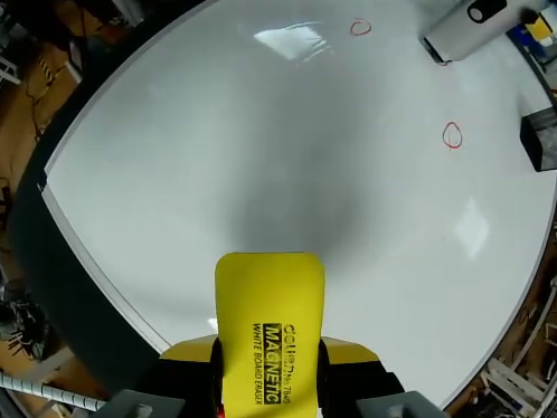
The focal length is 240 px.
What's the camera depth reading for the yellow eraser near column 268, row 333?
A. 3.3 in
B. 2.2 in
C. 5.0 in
A
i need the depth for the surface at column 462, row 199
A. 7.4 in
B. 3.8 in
A
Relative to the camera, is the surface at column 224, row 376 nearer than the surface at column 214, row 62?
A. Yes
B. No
A
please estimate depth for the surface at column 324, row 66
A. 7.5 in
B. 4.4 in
A
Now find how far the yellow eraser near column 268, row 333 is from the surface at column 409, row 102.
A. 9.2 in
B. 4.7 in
A
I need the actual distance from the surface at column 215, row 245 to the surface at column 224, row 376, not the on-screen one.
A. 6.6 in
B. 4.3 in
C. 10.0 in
B
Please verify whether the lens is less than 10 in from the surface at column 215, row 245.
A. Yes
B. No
A
